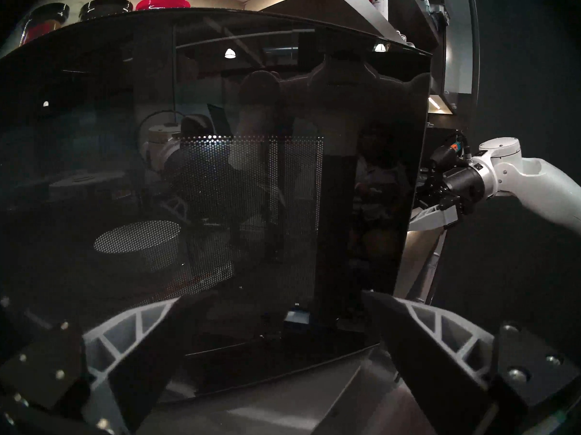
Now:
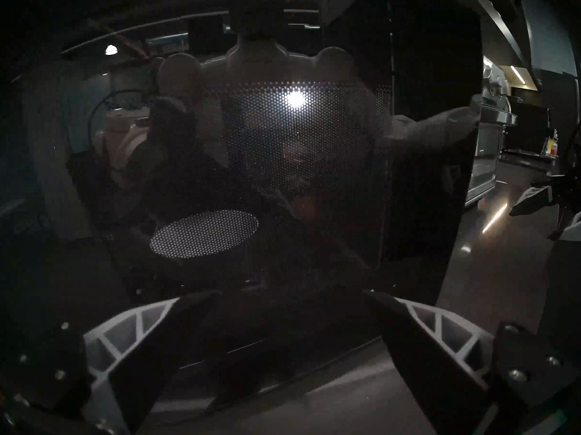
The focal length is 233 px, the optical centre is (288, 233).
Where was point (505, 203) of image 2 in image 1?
hidden
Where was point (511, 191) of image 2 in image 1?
hidden
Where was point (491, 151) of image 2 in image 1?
hidden
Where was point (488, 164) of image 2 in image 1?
hidden
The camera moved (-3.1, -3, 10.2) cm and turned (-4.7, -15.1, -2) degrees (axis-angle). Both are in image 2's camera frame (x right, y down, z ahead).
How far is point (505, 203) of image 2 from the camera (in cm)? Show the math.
Match in image 1: hidden, so can't triangulate
Depth ≈ 57.2 cm
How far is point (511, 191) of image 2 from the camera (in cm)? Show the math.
Match in image 1: hidden, so can't triangulate
Depth ≈ 66.6 cm
